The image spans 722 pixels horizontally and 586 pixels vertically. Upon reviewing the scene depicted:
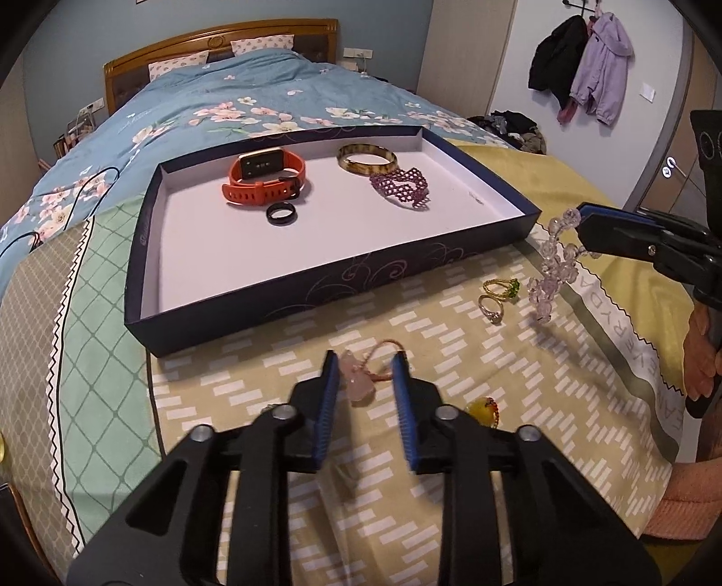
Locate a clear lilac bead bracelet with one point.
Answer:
(553, 271)

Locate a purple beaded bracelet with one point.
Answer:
(400,187)

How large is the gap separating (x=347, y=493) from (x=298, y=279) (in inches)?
3.84

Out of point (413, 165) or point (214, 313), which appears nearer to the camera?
point (214, 313)

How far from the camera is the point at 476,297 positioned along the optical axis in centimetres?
17.0

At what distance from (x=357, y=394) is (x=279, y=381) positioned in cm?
3.7

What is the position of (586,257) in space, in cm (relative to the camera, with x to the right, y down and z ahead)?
(23.8, -3.5, 22.5)

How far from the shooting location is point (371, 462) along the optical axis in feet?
0.336

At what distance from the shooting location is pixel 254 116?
0.514 metres

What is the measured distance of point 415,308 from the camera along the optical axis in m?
0.158

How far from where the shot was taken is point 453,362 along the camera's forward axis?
5.45 inches

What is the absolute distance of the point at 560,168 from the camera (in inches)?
16.15

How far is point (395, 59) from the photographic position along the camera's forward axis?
71.96 inches

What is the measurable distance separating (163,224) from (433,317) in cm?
21.5

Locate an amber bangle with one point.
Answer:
(368, 160)

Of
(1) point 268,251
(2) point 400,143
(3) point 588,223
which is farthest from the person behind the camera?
(2) point 400,143

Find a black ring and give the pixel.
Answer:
(282, 213)

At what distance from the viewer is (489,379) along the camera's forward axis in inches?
5.25

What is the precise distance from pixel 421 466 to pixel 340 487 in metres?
0.050

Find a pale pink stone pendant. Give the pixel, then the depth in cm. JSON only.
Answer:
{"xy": [359, 388], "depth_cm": 12.4}

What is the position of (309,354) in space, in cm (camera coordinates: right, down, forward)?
(-2.7, 3.1, 13.3)

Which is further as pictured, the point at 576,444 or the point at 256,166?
the point at 256,166

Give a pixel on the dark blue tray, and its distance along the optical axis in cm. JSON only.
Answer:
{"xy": [316, 289], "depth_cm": 13.7}
